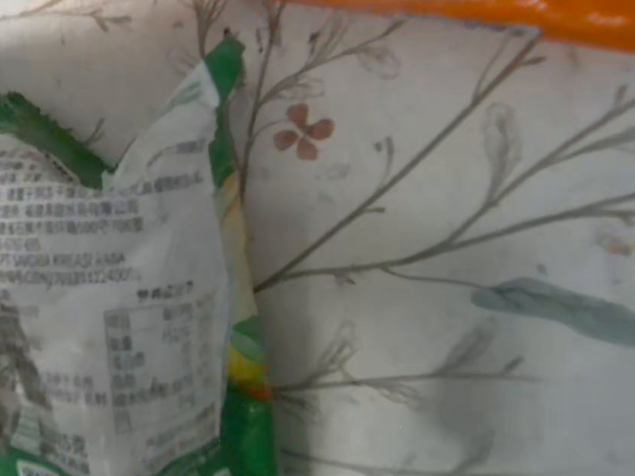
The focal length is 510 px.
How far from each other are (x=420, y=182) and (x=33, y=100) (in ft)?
0.330

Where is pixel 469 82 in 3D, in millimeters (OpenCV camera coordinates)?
(28, -30, 122)

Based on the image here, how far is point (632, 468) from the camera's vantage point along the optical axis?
12.5 centimetres

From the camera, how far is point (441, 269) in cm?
12.4

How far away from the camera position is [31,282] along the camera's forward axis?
82 millimetres

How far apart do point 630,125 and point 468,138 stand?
26 mm

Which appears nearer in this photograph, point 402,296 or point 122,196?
point 122,196

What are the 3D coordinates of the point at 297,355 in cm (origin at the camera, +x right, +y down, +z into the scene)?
(-0.6, 2.6, 12.8)

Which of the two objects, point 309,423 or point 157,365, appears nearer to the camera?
point 157,365

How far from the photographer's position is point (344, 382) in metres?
0.128

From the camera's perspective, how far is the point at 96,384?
8.3 cm

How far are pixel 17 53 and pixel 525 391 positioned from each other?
0.144 metres

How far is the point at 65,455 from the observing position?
87 millimetres

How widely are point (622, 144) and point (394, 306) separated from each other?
0.049 meters

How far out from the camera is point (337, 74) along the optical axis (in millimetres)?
123

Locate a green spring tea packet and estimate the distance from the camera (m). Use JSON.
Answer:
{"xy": [41, 290], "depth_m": 0.082}

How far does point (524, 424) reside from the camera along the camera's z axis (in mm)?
125
